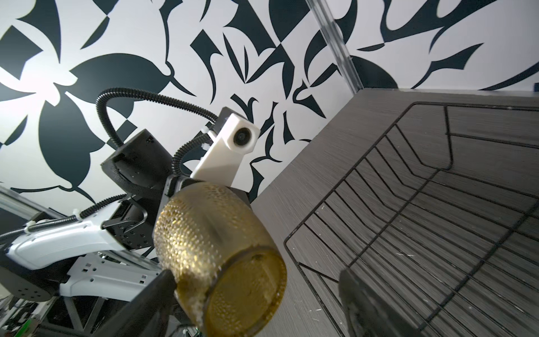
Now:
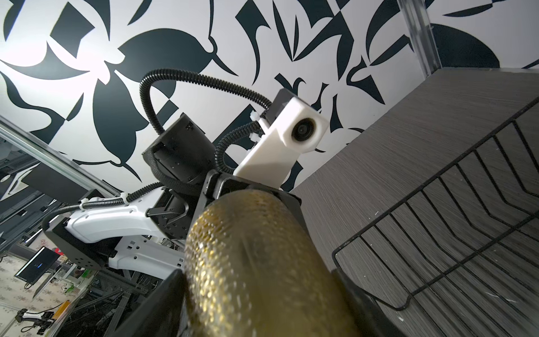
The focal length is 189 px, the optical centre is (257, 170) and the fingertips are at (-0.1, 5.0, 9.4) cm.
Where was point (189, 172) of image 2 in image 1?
[148, 180]
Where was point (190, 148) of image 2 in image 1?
[149, 158]
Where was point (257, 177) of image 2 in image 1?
[210, 178]
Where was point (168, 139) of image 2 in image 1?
[128, 151]
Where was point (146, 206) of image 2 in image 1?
[101, 220]
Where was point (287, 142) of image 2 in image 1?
[231, 147]
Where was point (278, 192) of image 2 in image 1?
[229, 187]
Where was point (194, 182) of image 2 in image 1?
[154, 188]
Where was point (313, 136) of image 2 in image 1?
[250, 141]
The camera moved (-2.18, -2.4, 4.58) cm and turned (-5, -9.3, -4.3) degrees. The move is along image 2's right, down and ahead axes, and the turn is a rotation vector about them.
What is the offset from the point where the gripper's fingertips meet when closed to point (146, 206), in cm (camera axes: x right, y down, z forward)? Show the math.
Match in image 1: (101, 220)
Lens distortion: small, but non-square pixels can throw off triangulation
Depth by eye ≈ 27.2 cm
Right of the camera ≈ -16.0 cm
Down from the camera ≈ 4.9 cm
From the fingertips = (right, down, depth) − fingertips = (-16.0, 4.9, 27.2) − (-0.1, 5.0, 9.4) = (-15.9, -0.1, 17.8) cm
Between the fingers? no
